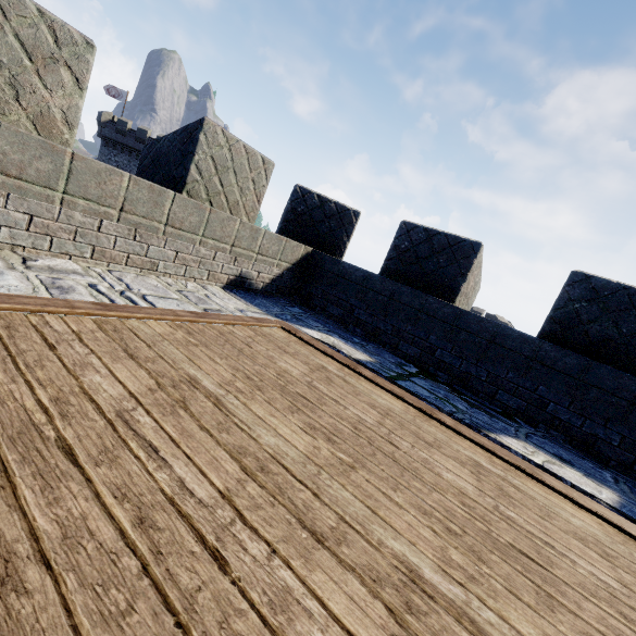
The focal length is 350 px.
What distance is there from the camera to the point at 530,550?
179 cm

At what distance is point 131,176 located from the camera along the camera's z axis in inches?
142

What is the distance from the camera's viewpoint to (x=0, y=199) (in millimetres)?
2928

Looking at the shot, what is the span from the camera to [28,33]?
9.38 ft

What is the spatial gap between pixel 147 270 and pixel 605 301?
5.58m

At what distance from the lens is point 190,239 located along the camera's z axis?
4.44 metres

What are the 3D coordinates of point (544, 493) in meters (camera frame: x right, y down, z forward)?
(1.65, 1.28, 2.55)

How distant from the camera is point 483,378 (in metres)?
4.73

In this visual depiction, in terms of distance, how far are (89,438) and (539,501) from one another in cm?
275

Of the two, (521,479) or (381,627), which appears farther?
(521,479)

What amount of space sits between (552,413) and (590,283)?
5.57 ft

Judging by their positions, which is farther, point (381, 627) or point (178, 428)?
point (178, 428)

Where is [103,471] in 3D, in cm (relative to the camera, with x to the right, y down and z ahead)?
(-77, 55, 124)

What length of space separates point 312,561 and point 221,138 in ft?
15.5

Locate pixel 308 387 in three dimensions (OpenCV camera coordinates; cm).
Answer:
(-8, 55, 273)

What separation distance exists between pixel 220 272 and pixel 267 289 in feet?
3.62

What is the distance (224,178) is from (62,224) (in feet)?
6.93

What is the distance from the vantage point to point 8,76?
287cm

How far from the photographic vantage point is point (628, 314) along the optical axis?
417 centimetres

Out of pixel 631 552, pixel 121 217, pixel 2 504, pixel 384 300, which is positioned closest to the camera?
pixel 2 504

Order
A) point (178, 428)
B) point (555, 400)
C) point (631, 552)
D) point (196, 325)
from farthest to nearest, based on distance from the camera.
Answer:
point (555, 400), point (196, 325), point (631, 552), point (178, 428)

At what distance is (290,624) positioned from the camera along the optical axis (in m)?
0.99

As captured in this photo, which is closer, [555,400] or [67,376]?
[67,376]
